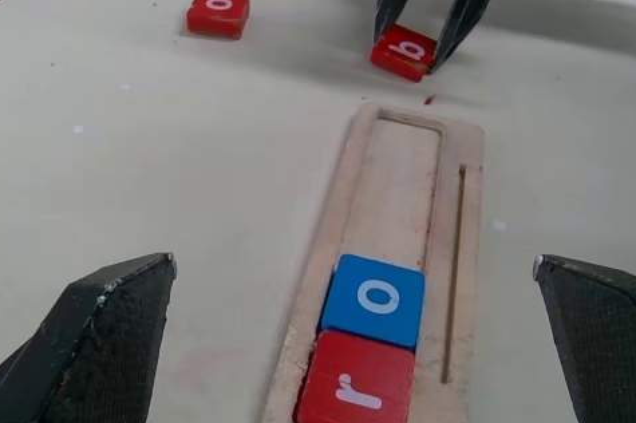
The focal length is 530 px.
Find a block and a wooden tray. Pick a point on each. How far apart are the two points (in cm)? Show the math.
Block: at (354, 400), depth ≈ 15.3 cm
Wooden tray: at (402, 206), depth ≈ 21.9 cm
Offset in the image plane ≈ 6.5 cm
Depth offset = 21.9 − 15.3 = 6.6 cm
Total distance = √(offset in the image plane² + depth offset²) = √(6.5² + 6.6²) = 9.3 cm
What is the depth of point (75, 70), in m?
0.263
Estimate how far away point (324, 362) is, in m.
0.159
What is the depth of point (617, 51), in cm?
32.2
